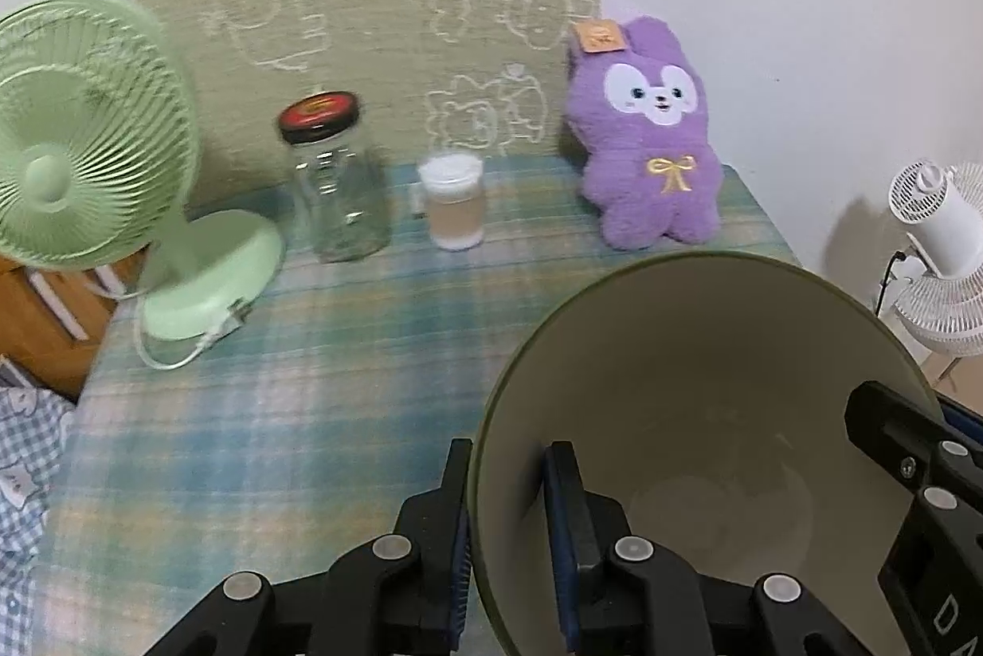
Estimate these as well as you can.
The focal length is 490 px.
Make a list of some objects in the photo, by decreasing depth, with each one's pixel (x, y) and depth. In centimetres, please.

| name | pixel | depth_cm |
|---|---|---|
| small plastic cup | [452, 183] | 38.0 |
| purple plush toy | [639, 111] | 37.5 |
| glass jar | [339, 178] | 35.1 |

